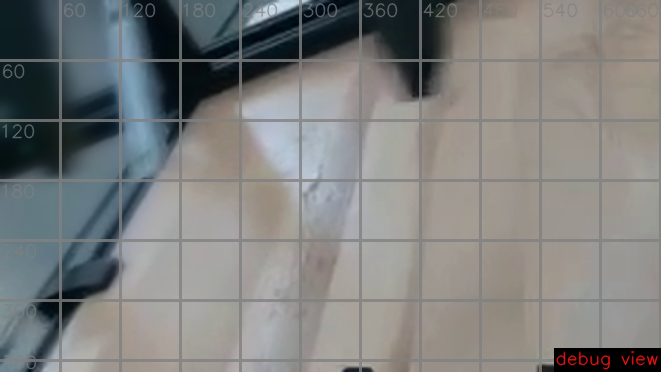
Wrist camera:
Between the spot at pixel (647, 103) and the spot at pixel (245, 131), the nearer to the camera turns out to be the spot at pixel (647, 103).
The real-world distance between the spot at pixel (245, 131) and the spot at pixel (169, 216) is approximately nine centimetres.
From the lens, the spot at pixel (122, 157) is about sixty-four centimetres away.
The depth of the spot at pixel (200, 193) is fifty-two centimetres.
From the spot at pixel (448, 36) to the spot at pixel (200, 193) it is twenty centimetres.
